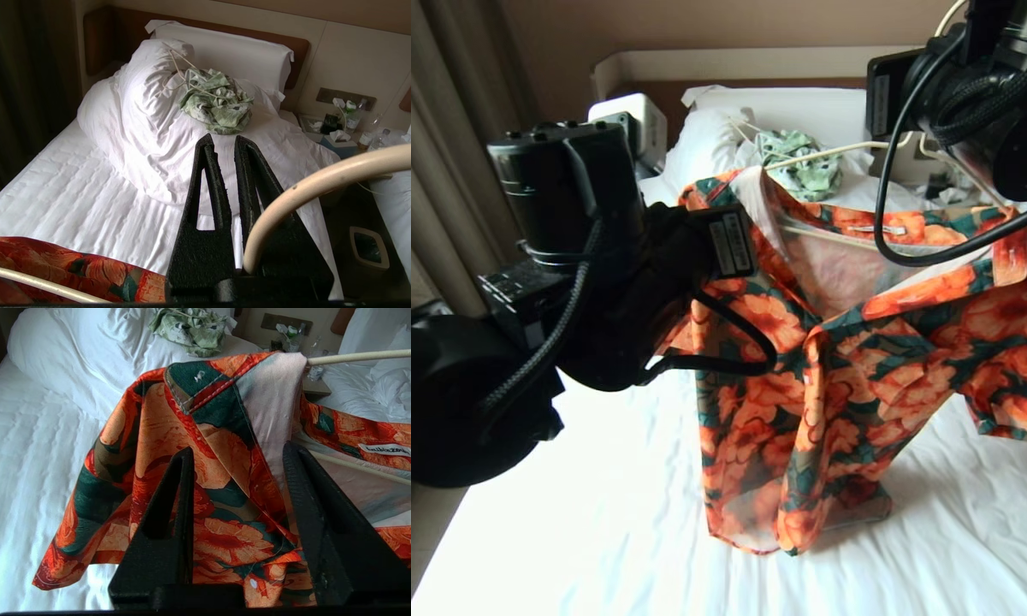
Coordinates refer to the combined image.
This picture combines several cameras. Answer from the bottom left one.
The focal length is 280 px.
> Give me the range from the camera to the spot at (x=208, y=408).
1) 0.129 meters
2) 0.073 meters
1) 0.129 meters
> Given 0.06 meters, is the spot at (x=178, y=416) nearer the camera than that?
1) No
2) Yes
1) No
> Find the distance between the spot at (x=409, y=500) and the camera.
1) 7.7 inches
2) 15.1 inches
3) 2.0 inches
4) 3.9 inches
1) 7.7 inches
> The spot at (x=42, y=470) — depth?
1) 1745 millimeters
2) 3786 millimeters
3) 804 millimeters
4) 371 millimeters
3) 804 millimeters
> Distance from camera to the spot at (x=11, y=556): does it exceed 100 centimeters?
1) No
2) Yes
1) No
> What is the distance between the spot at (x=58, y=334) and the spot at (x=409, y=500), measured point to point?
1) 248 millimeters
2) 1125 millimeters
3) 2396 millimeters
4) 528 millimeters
2) 1125 millimeters
